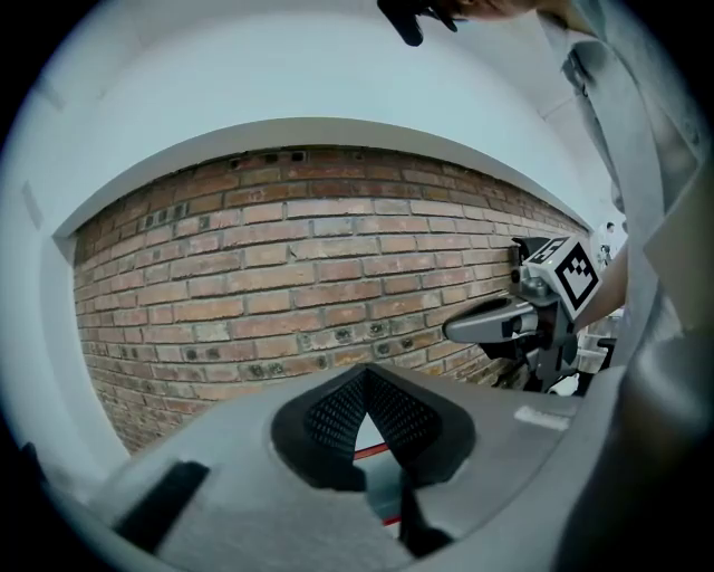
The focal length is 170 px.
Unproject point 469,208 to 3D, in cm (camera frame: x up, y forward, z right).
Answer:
(28.8, 54.5, 41.9)

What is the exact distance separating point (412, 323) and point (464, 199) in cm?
50.7

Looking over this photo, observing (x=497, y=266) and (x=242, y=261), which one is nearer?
(x=242, y=261)

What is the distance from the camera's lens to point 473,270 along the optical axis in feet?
1.779

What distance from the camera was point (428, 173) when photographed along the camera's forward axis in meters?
0.504

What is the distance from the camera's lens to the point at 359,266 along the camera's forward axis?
1.467ft

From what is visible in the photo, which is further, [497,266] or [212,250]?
[497,266]

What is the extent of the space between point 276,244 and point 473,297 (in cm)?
65.9

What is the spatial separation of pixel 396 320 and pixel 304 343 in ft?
0.861

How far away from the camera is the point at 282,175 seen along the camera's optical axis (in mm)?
399

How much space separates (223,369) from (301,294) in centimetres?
30.9

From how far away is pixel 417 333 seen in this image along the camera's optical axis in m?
0.486

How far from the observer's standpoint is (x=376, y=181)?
461 millimetres

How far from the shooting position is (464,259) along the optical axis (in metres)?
0.531

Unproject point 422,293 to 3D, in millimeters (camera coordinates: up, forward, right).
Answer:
(-29, 491, 191)

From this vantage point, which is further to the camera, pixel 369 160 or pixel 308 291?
pixel 369 160

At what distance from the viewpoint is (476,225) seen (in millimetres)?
552
